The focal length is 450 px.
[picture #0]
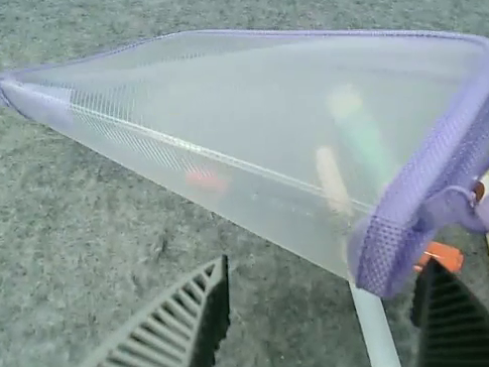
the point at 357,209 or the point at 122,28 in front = point at 357,209
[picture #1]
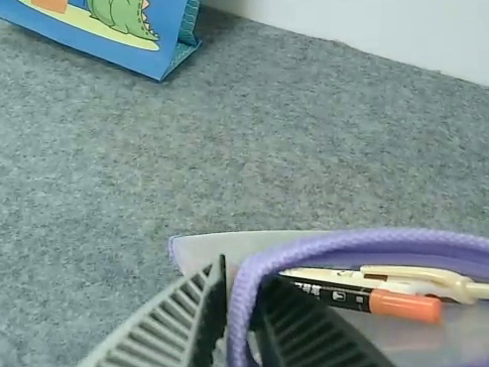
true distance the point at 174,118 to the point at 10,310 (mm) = 198
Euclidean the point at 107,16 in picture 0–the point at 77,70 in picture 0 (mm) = 79
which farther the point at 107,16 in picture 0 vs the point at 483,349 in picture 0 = point at 107,16 in picture 0
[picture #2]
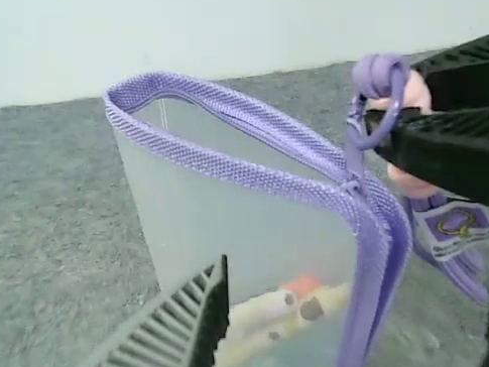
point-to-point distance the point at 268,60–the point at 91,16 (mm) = 218
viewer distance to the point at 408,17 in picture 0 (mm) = 344
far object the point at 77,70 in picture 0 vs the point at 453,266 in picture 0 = point at 77,70 in picture 0
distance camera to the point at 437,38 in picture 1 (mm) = 457
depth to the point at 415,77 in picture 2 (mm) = 129
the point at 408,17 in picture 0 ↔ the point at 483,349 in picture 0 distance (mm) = 312
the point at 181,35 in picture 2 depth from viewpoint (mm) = 543
